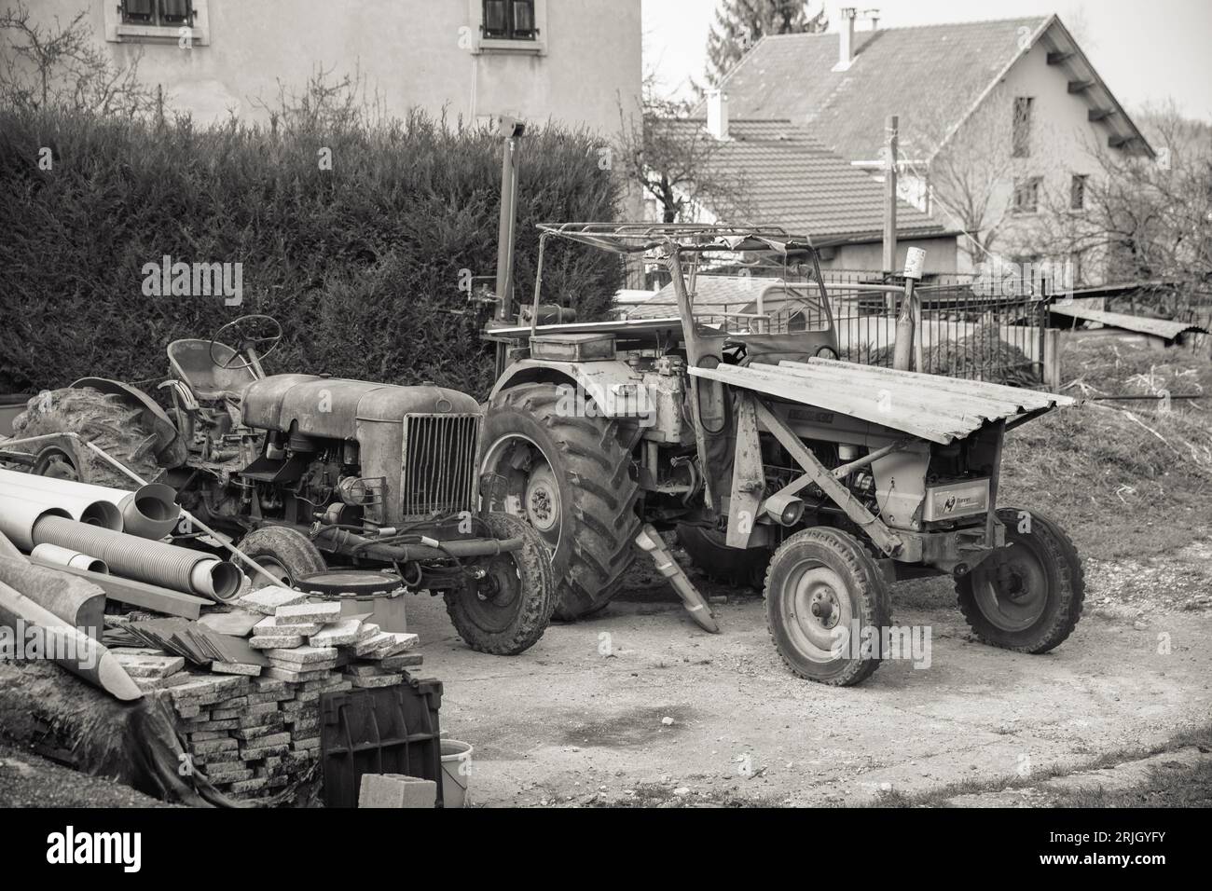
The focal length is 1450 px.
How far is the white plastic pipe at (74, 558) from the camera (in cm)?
680.5
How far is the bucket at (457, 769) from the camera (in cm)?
594.1
